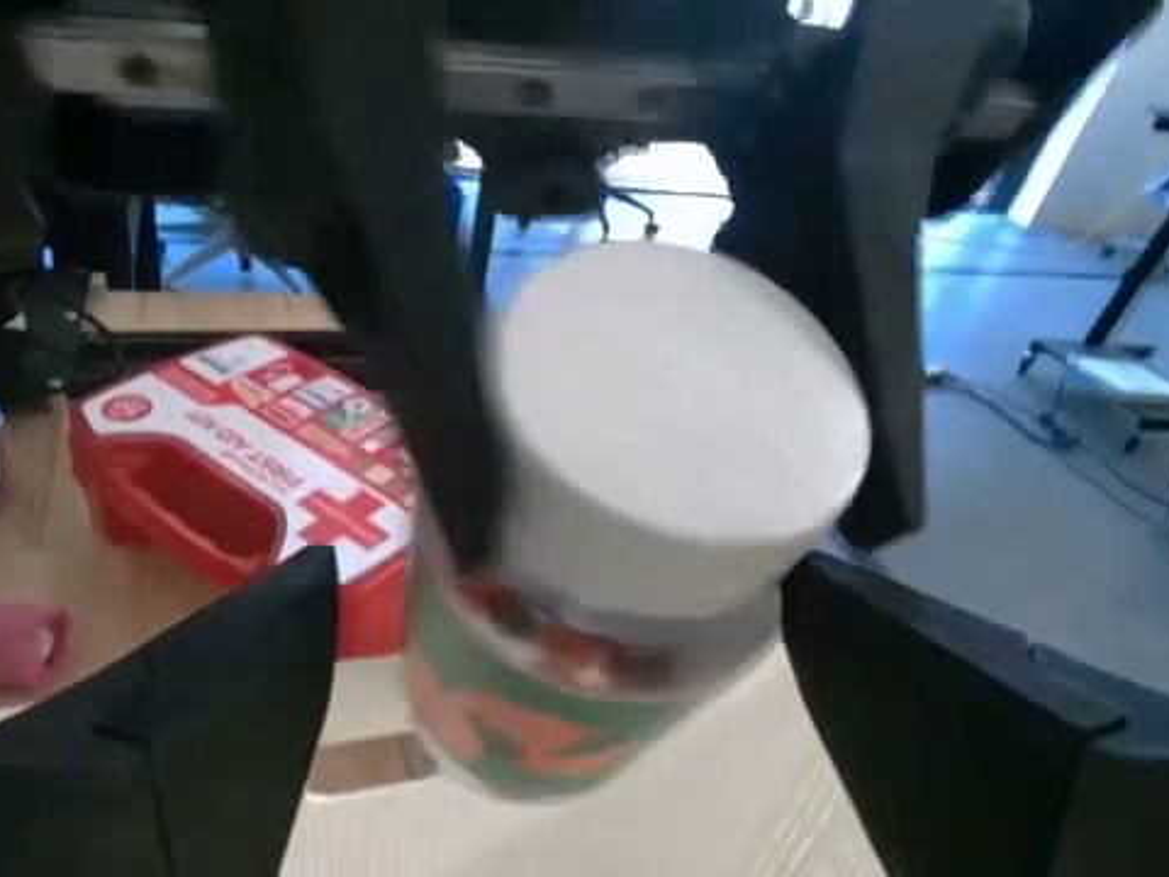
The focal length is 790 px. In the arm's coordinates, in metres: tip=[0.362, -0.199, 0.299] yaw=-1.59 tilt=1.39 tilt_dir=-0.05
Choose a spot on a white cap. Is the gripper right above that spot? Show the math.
White cap: at (673, 388)
Spot straight below the gripper: (573, 572)
Offset right in the image ~ 0.008 m
Offset up in the image ~ 0.005 m
Image right, in the arm's axes = (cos(yaw), sin(yaw)) = (cos(-1.59), sin(-1.59)) = (-0.019, -1.000)
Image up, in the arm's axes = (-sin(yaw), cos(yaw)) = (1.000, -0.019)
Move = offset right * image right + offset up * image up = 0.008 * (-0.019, -1.000) + 0.005 * (1.000, -0.019) = (0.005, -0.008) m
Goal = tip + move = (0.362, -0.199) + (0.005, -0.008) = (0.367, -0.207) m
Distance to move = sqrt(0.005**2 + (-0.008)**2) = 0.009 m
Lined up (within 0.02 m)? 0.009 < 0.02, so yes
